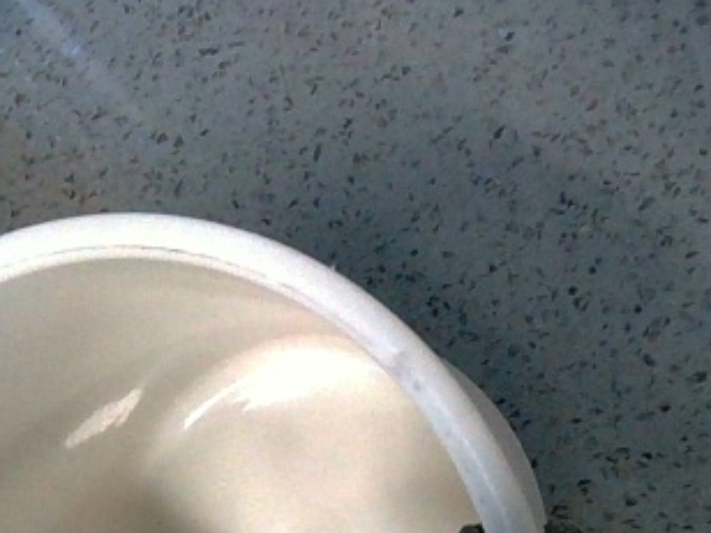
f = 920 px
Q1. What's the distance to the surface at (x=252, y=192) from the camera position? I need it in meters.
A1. Roughly 0.230m

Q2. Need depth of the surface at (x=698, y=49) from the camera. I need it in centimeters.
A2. Roughly 21.9cm

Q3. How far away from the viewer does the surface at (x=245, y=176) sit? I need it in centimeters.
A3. Roughly 23.2cm

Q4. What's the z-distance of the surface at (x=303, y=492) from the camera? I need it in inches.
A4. Roughly 6.4in

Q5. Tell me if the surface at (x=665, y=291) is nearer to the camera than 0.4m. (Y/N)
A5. Y

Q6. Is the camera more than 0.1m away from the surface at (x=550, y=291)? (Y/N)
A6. Y

